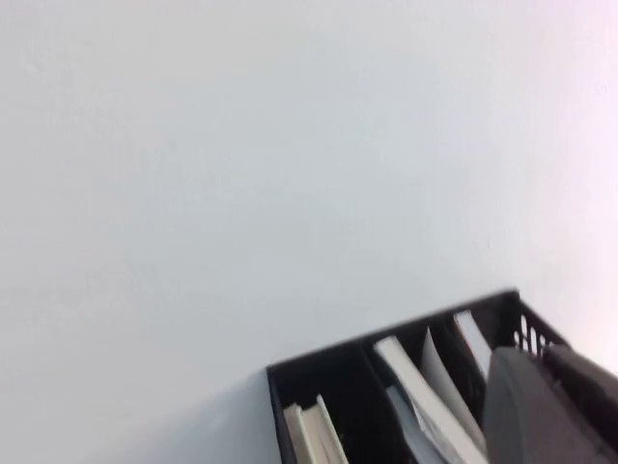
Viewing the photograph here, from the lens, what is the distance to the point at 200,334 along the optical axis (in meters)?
0.463

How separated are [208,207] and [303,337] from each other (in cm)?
15.9

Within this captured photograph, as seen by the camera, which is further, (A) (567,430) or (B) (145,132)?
(B) (145,132)

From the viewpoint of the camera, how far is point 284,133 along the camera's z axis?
407mm

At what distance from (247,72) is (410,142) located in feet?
0.464

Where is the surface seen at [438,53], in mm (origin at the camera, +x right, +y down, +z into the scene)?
(96, -133, 420)

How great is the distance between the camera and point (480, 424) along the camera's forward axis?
0.473 metres

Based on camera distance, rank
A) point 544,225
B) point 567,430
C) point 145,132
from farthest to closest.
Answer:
point 544,225
point 145,132
point 567,430

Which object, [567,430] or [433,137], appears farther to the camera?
[433,137]

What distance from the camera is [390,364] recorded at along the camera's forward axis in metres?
0.503

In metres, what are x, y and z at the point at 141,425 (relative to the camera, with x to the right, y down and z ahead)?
(-0.135, 0.154, 0.485)

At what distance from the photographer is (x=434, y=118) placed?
1.462 ft

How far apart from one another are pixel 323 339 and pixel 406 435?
10.5 centimetres

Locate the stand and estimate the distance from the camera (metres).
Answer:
[319, 362], 0.515 metres

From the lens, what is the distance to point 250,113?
393 millimetres

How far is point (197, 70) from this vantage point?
0.369m

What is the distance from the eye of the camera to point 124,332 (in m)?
0.434

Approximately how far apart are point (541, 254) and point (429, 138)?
197 mm
